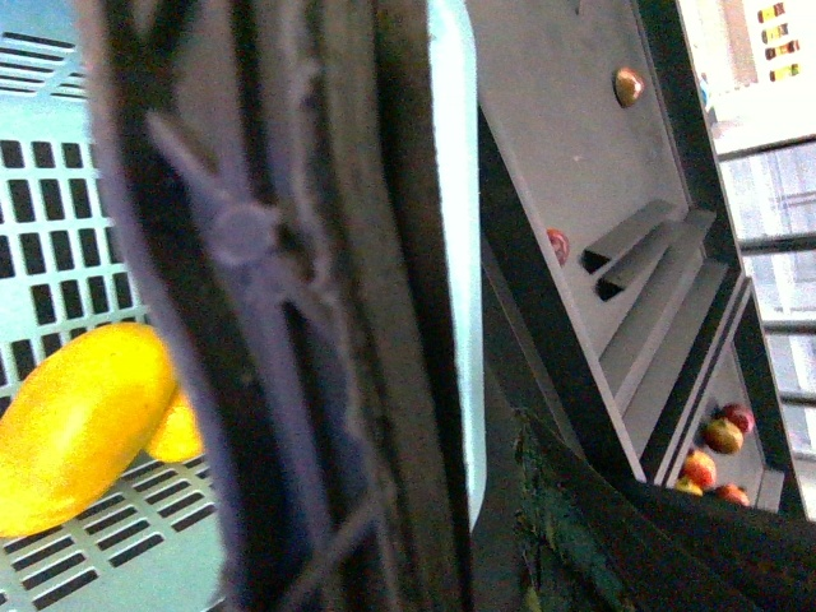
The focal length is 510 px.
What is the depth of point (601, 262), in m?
0.887
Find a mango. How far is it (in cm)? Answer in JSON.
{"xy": [77, 440], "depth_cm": 23.0}
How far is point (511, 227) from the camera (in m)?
0.675
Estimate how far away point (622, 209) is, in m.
0.983
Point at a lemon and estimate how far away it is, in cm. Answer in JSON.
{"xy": [182, 427], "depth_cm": 27.0}
